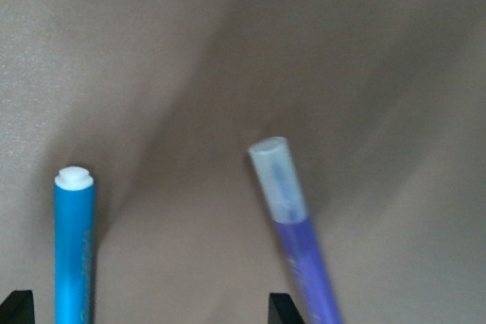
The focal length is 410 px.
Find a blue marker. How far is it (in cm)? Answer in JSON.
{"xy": [75, 189], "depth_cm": 16.6}
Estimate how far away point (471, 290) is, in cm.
20.7
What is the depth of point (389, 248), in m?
0.20
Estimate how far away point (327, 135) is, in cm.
17.7
